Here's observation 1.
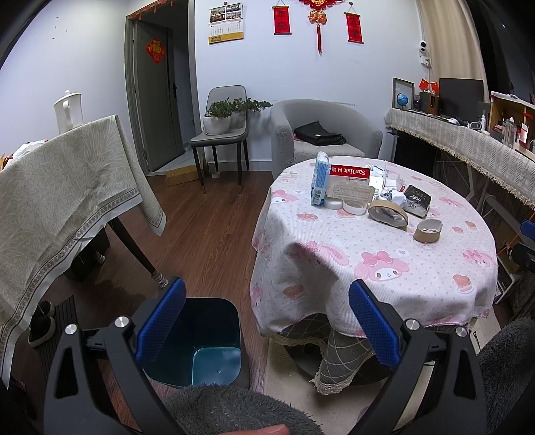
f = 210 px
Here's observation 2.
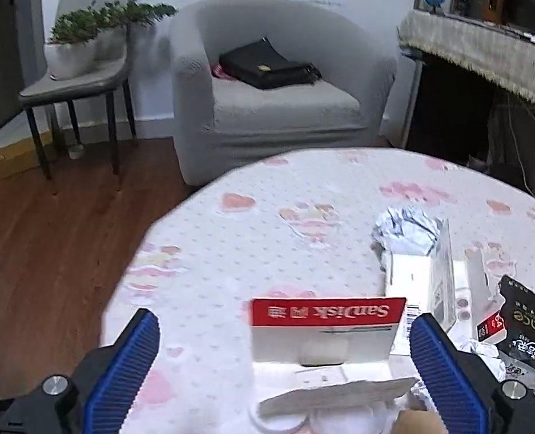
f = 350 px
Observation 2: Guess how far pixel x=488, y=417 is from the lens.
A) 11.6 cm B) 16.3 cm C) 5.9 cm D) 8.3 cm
C)
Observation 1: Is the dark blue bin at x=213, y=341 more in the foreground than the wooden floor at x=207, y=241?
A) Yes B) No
A)
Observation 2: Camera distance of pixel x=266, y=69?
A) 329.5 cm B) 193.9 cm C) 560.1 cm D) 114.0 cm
D)
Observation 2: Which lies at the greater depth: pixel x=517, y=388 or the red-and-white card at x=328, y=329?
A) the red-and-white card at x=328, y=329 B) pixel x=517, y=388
A)
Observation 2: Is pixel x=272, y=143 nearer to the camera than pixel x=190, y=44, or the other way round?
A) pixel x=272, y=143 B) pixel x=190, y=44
B)
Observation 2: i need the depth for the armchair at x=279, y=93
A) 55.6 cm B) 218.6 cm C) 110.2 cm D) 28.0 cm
C)
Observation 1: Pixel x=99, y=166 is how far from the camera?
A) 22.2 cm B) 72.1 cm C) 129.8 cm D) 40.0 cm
D)
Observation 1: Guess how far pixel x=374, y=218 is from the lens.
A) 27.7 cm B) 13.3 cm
A)
